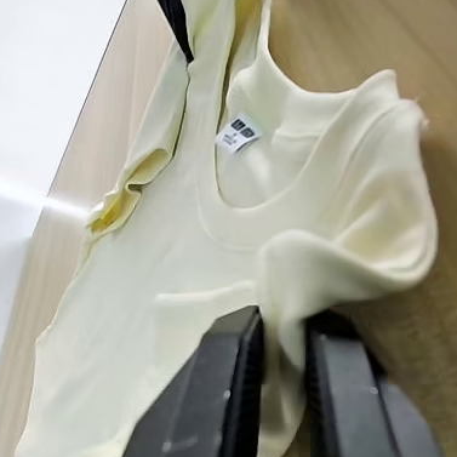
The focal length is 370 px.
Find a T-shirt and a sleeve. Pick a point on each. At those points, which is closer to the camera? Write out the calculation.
T-shirt: at (335, 148), depth ≈ 10.8 cm
Sleeve: at (152, 152), depth ≈ 26.4 cm
Compare the depths: 10.8 < 26.4
Answer: T-shirt
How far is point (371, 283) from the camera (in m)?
0.079
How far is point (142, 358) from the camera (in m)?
0.198
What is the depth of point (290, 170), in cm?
13.8
